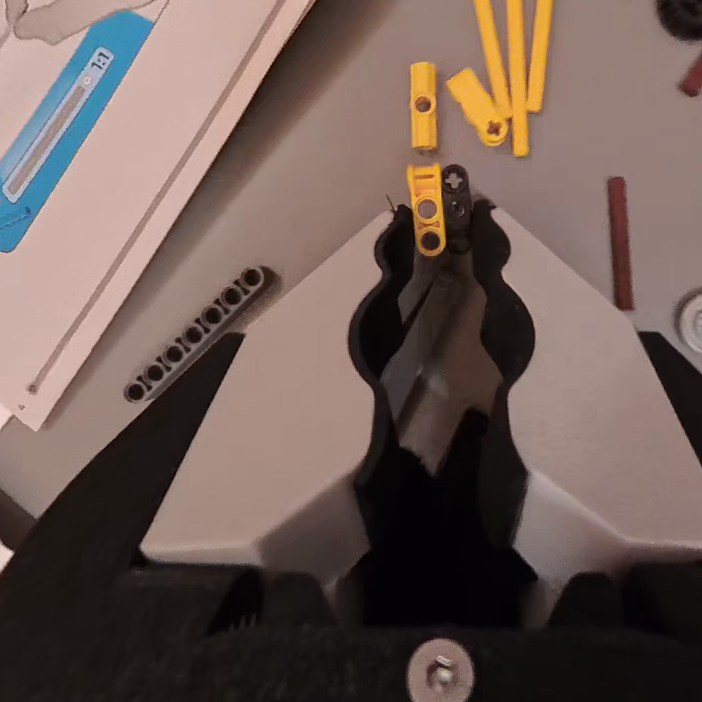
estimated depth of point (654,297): 6 inches
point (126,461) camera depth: 3 inches
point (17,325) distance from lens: 8 inches
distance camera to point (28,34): 7 inches
